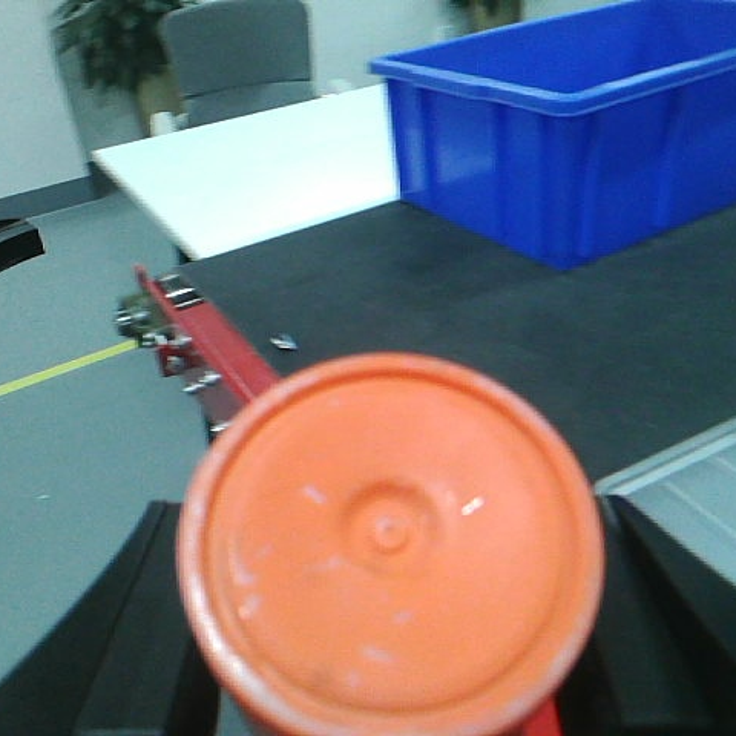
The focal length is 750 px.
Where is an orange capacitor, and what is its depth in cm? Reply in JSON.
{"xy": [391, 545], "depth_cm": 9.1}
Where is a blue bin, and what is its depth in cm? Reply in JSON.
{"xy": [571, 137], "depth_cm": 69.2}
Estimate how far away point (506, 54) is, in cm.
100.1
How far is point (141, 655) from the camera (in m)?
0.08
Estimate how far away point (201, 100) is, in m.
2.26
